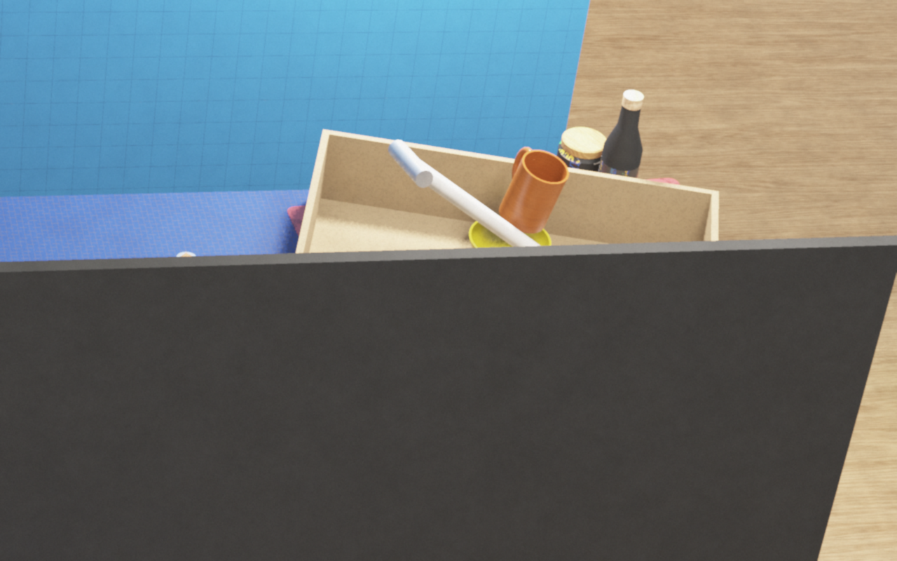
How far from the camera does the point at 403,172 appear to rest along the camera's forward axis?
4.294 meters

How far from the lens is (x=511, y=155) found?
4841mm

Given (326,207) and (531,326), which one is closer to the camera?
(531,326)

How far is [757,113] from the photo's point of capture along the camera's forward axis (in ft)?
21.223

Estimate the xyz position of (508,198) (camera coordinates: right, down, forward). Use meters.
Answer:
(0.088, -0.119, 4.173)

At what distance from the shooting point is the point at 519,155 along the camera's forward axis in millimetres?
4209

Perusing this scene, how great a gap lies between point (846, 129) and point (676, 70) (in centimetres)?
41.7

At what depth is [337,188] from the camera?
4321 mm

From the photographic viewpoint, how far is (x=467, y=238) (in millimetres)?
4299

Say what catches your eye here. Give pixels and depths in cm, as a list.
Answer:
- mug [533, 189]: 413.3 cm

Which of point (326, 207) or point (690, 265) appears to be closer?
point (690, 265)

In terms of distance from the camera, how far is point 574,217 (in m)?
4.315

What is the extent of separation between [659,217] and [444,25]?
574mm

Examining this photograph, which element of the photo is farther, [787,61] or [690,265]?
[787,61]

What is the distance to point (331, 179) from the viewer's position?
431.1 centimetres

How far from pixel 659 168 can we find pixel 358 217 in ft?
6.628

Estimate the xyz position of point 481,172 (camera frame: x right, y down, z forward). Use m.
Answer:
(0.050, -0.161, 4.282)

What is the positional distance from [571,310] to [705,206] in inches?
34.33
